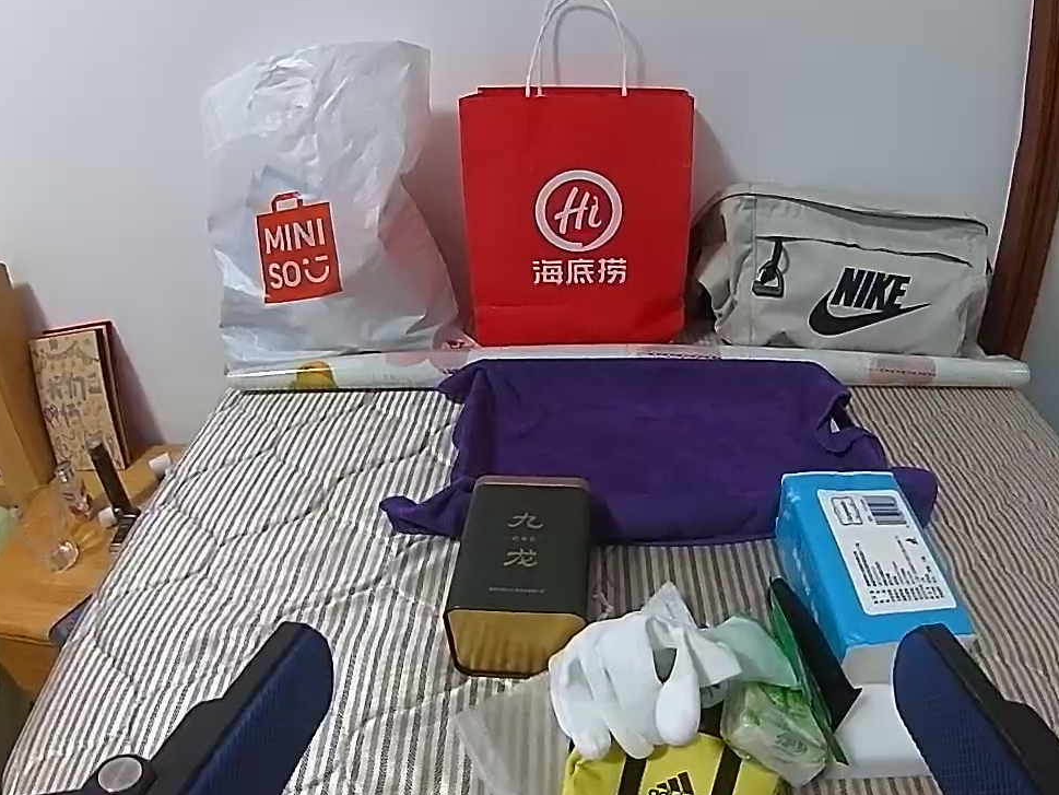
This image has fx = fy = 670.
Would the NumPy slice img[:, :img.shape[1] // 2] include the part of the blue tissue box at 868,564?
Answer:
no
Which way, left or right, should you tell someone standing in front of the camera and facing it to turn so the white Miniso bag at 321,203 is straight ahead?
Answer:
right
